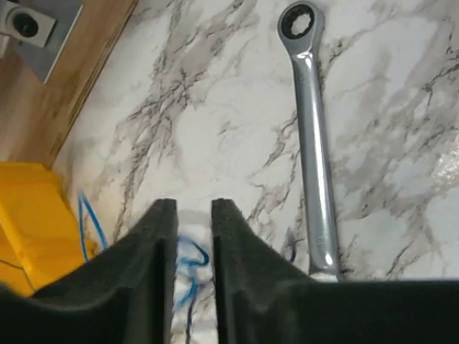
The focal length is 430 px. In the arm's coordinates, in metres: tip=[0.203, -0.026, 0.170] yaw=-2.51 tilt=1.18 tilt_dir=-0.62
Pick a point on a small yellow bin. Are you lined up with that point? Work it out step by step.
Small yellow bin: pixel (3, 222)
Where the gripper would land if it went straight down: (356, 223)
Gap right in the image ≈ -0.271 m
Gap up in the image ≈ 0.007 m
Image right, in the arm's axes = (cos(yaw), sin(yaw)) = (cos(-2.51), sin(-2.51)) = (-0.807, -0.590)
Image up, in the arm's axes = (-sin(yaw), cos(yaw)) = (0.590, -0.807)
Move = gap right · image right + gap up · image up = -0.271 · (-0.807, -0.590) + 0.007 · (0.590, -0.807) = (0.223, 0.154) m
New position = tip + move = (0.203, -0.026) + (0.223, 0.154) = (0.426, 0.128) m
Length of the move = √(0.223² + 0.154²) = 0.271 m
Lined up (within 0.02 m)? 0.271 ≥ 0.02, so no
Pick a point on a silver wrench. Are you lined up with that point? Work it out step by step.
Silver wrench: pixel (300, 25)
Where the gripper would land if it went straight down: (356, 223)
Gap right in the image ≈ -0.028 m
Gap up in the image ≈ 0.143 m
Image right, in the arm's axes = (cos(yaw), sin(yaw)) = (cos(-2.51), sin(-2.51)) = (-0.807, -0.590)
Image up, in the arm's axes = (-sin(yaw), cos(yaw)) = (0.590, -0.807)
Move = gap right · image right + gap up · image up = -0.028 · (-0.807, -0.590) + 0.143 · (0.590, -0.807) = (0.107, -0.099) m
New position = tip + move = (0.203, -0.026) + (0.107, -0.099) = (0.310, -0.125) m
Length of the move = √(0.107² + (-0.099)²) = 0.146 m
Lined up (within 0.02 m)? 0.146 ≥ 0.02, so no
